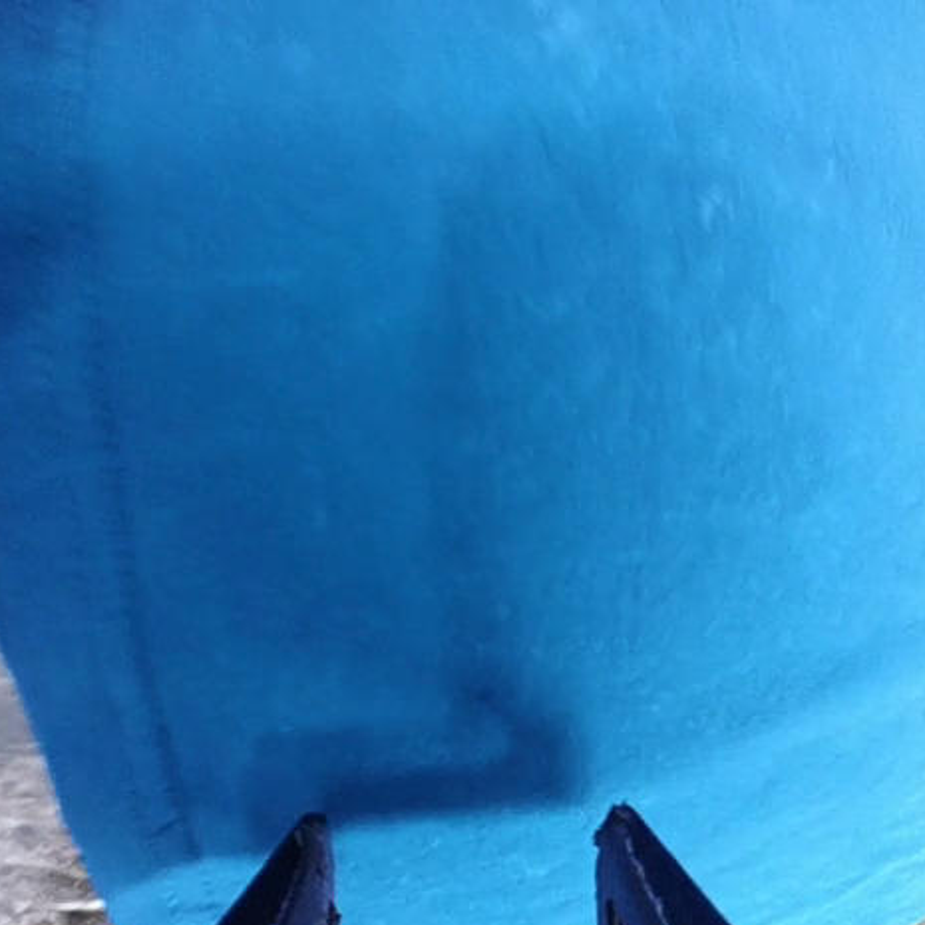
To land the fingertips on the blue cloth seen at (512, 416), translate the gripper zero centimetres to the right, six centimetres up and one centimetre forward.
